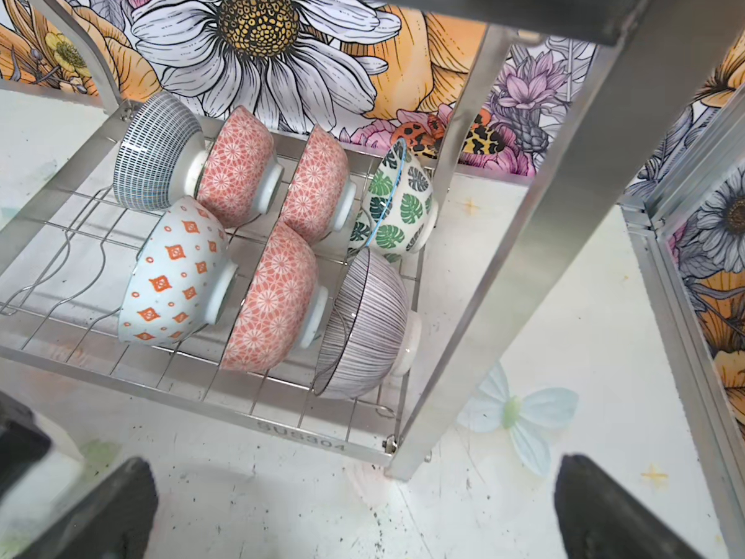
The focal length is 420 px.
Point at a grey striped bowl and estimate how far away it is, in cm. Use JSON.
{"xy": [162, 143], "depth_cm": 37.3}
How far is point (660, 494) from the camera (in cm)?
34.6
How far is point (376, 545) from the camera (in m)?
0.309
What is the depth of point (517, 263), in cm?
14.1
